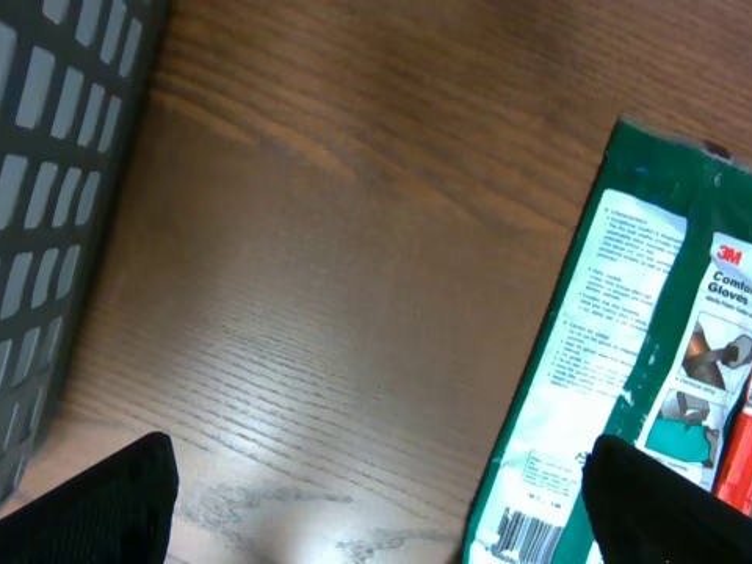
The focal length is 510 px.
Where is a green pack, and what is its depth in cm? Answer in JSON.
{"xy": [694, 234], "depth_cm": 29.1}
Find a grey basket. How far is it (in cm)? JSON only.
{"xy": [13, 77], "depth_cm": 15.4}
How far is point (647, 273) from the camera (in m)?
0.290
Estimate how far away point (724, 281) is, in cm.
29.2
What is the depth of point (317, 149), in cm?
28.9
